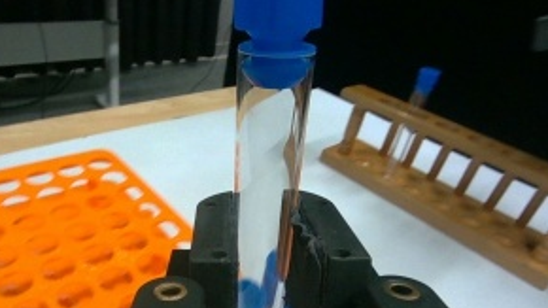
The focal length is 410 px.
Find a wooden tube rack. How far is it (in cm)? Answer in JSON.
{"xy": [530, 252], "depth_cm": 35.5}
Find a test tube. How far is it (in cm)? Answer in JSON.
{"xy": [274, 76], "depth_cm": 6.5}
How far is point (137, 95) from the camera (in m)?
2.088
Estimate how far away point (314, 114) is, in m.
0.574
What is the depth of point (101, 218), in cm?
25.8
